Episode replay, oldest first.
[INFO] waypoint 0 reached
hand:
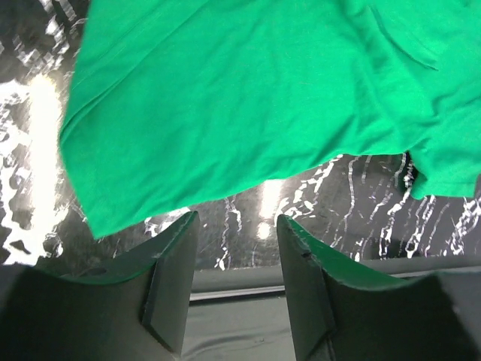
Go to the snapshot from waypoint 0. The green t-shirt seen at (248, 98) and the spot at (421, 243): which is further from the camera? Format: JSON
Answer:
{"result": "spot at (421, 243)"}
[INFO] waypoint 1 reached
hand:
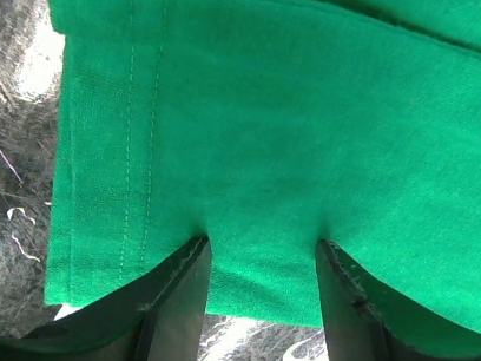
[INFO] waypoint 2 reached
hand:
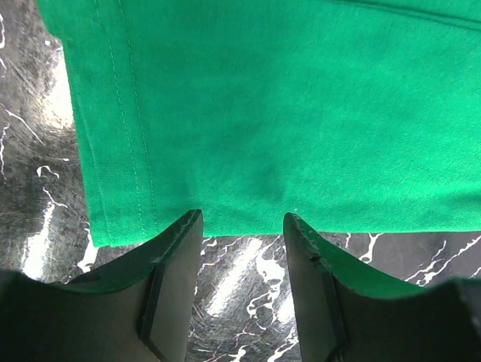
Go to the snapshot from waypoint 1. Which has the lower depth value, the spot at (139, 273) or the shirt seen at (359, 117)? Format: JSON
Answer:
{"result": "shirt seen at (359, 117)"}
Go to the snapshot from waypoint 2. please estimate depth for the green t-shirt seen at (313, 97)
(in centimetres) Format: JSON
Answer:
{"result_cm": 13.4}
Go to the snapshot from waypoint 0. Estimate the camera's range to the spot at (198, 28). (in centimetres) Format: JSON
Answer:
{"result_cm": 23.3}
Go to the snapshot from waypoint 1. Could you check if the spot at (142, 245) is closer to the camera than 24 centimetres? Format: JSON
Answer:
{"result": true}
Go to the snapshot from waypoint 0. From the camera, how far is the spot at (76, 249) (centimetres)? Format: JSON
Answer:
{"result_cm": 25.0}
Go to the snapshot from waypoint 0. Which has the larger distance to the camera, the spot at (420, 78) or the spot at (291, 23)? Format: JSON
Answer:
{"result": "spot at (420, 78)"}
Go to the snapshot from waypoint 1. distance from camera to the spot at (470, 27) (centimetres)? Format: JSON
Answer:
{"result_cm": 10.8}
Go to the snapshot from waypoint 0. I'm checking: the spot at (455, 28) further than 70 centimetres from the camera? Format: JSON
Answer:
{"result": false}
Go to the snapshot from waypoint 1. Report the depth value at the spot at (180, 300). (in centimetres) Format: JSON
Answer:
{"result_cm": 11.2}
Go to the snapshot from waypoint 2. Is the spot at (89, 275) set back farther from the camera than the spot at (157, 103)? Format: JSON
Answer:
{"result": false}
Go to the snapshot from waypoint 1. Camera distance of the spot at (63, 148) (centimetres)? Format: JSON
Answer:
{"result_cm": 12.6}
